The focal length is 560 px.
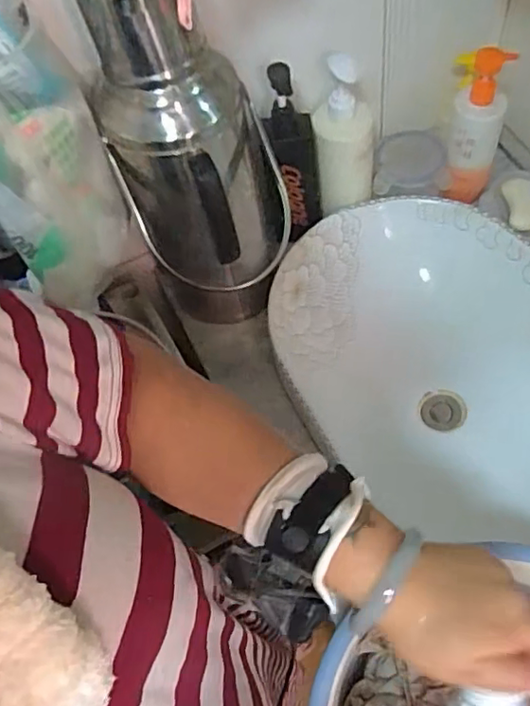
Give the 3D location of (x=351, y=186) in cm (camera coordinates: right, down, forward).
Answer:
(13.6, -22.0, 85.8)

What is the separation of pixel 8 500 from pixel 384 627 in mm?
211

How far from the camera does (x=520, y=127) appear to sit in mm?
906

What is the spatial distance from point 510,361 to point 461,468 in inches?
6.70

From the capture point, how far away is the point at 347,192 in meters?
0.865

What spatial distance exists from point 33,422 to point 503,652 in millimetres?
284

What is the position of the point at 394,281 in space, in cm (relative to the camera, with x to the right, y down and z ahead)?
(20.5, -9.3, 86.3)

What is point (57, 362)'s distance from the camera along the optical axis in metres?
0.303

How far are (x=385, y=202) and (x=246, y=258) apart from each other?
0.251 metres

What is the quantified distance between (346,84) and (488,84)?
0.197 meters

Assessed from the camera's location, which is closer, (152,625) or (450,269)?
(152,625)

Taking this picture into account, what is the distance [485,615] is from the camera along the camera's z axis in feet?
0.918

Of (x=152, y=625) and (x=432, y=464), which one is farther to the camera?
(x=432, y=464)

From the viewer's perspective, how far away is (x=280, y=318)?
0.790m

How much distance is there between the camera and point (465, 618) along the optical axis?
0.283 metres

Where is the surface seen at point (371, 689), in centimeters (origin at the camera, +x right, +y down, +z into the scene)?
(10.2, 31.8, 45.8)

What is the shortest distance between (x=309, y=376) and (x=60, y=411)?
51.2cm

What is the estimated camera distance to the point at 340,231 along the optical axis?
0.872 meters

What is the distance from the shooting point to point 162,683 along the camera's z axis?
0.880 ft

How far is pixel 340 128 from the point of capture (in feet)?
2.630
